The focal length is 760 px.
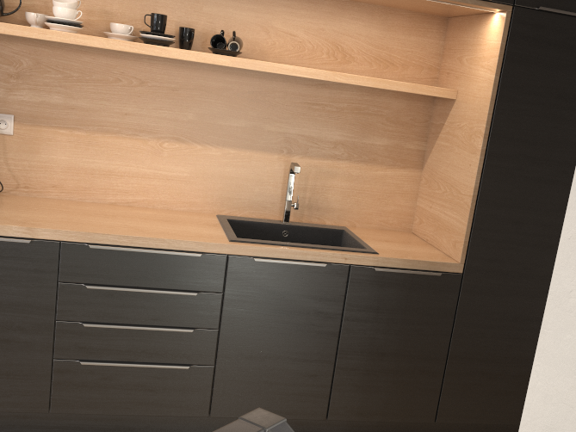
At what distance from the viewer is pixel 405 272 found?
313 centimetres

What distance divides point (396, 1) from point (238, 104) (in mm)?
817

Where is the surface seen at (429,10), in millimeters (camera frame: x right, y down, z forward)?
(625, -906, 3405)

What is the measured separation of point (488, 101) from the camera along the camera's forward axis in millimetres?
3073

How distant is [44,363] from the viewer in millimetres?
2930

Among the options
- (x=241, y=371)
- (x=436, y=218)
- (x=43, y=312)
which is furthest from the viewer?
(x=436, y=218)

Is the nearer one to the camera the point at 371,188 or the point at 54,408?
the point at 54,408

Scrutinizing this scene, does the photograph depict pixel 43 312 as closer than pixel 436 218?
Yes

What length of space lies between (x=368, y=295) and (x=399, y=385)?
0.44 metres

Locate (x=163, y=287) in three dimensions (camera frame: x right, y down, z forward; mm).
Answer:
(-481, 278, 2960)

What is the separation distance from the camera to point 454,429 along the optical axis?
3.40 meters

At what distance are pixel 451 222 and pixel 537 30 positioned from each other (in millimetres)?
856

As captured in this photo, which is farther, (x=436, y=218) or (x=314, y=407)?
(x=436, y=218)

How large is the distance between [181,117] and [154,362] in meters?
1.10

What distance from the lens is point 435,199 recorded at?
3506 millimetres

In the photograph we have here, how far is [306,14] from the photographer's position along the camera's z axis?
136 inches

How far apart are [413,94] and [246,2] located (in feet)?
2.88

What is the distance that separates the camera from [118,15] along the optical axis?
3298 mm

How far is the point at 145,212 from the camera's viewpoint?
3.36 m

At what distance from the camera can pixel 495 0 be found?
2981mm

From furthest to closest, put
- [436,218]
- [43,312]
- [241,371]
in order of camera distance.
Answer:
[436,218], [241,371], [43,312]

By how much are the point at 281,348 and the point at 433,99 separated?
1.42 meters

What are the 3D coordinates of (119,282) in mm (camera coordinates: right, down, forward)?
(-641, 255, 2924)
